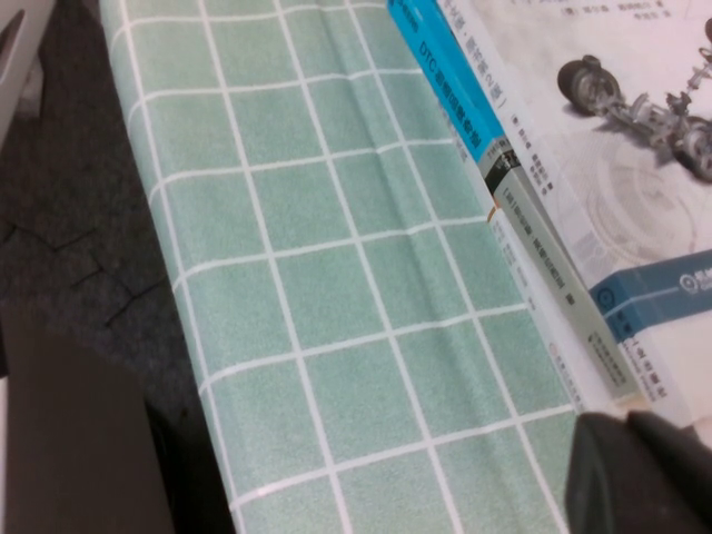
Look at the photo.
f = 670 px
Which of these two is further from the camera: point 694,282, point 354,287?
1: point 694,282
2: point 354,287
2
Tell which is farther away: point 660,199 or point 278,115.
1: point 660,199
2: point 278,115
2
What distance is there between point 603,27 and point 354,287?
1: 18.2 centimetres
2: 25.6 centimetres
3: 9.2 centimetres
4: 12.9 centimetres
4
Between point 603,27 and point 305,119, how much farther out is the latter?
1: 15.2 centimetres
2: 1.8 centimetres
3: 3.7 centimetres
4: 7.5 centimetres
3
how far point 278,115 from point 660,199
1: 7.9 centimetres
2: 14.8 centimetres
2
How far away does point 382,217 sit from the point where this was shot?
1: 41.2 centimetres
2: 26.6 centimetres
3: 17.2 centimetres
2
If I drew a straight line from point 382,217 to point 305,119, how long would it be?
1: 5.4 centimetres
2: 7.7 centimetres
1
